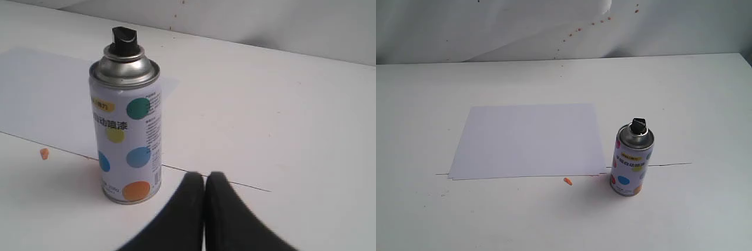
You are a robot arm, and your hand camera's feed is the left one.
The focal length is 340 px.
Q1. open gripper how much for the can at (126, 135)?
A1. approximately 58 mm

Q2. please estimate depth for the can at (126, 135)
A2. approximately 294 mm

